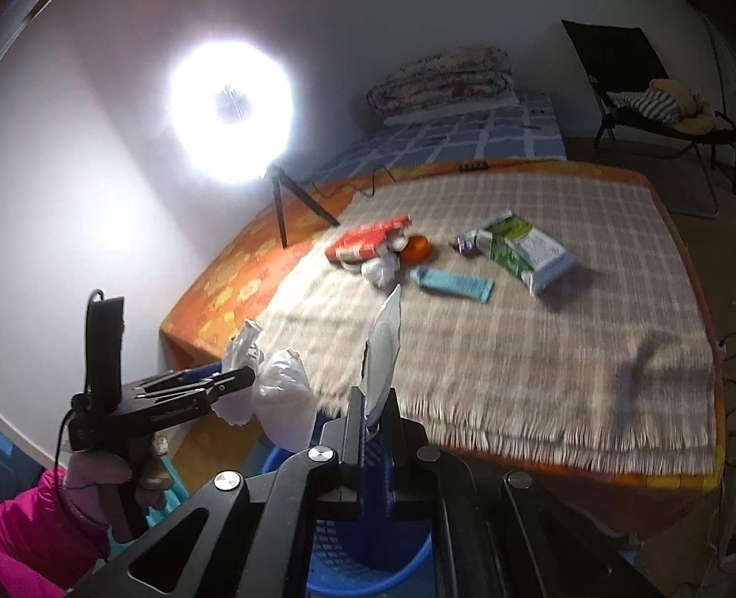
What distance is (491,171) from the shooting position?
58.3 centimetres

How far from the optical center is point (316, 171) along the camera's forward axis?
1237 mm

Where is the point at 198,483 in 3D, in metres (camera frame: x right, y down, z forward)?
(-0.504, 0.538, 0.662)

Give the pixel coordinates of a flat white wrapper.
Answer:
(384, 353)

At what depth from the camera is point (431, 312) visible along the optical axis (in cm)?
36.3

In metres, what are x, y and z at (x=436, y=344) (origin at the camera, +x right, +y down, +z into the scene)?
(0.076, 0.051, 0.327)

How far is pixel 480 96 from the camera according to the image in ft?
3.556

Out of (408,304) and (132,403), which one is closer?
(132,403)

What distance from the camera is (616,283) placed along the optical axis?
27.8 cm

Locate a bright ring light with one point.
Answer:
(231, 118)

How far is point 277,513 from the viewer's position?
0.051 metres

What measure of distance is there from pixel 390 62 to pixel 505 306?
168.9cm

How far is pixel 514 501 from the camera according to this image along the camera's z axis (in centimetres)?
5.2

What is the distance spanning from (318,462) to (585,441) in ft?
0.820

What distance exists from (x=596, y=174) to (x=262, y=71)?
690mm

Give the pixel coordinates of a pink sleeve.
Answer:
(18, 533)

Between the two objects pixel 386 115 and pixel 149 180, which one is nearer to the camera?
pixel 149 180

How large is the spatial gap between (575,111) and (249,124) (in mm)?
1712

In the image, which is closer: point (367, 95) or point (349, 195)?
point (349, 195)

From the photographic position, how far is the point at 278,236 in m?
0.771
